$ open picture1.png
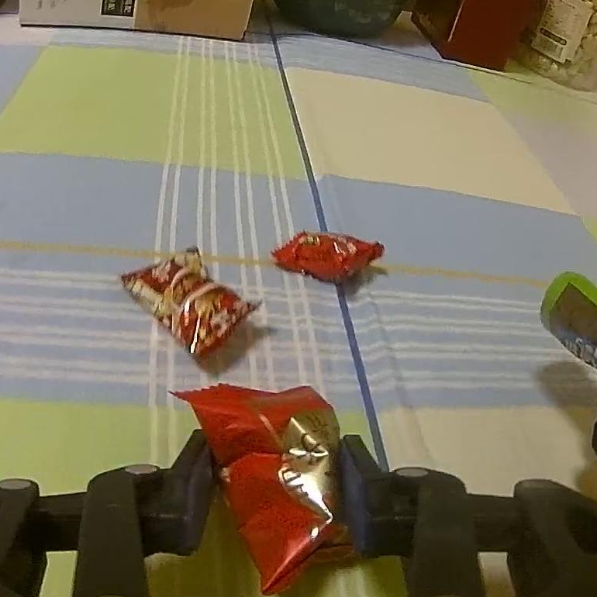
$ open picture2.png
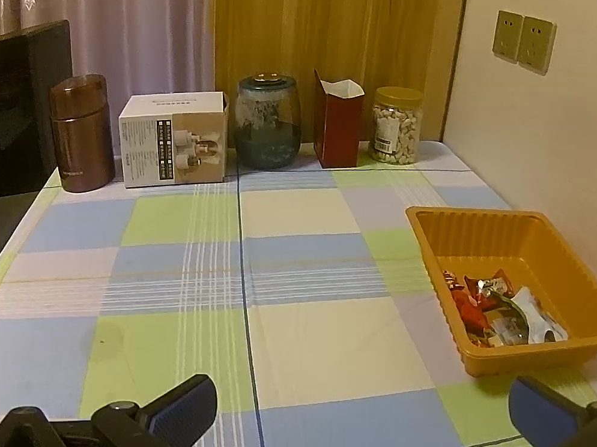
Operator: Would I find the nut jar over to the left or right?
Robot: Right
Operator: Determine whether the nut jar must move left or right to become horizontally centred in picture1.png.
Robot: Left
